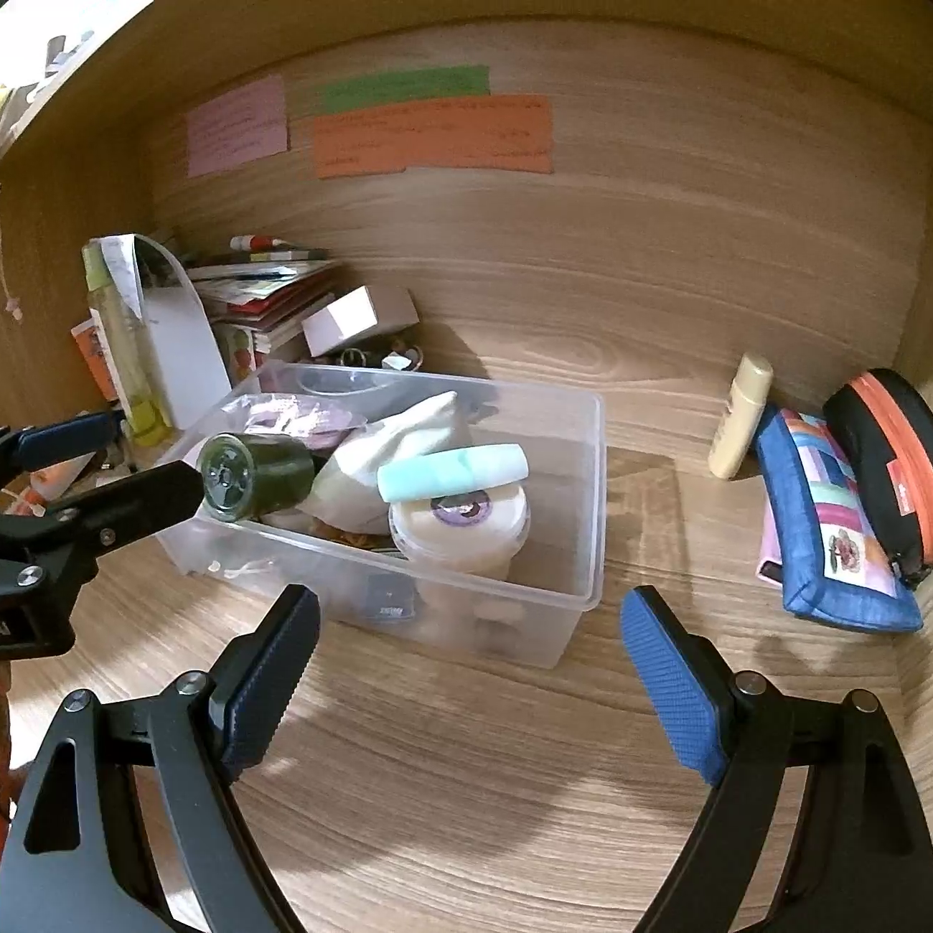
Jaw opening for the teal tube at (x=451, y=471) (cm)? It's about 2.1cm across.
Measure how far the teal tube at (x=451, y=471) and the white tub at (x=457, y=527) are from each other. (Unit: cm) About 2.6cm apart.
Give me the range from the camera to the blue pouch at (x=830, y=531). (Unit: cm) About 18.9cm from the camera.
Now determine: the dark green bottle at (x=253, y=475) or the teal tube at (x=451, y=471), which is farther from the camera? The teal tube, it's more distant.
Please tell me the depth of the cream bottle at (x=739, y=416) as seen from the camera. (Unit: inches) Maybe 10.9in.
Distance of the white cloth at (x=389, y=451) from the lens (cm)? 22.0cm.
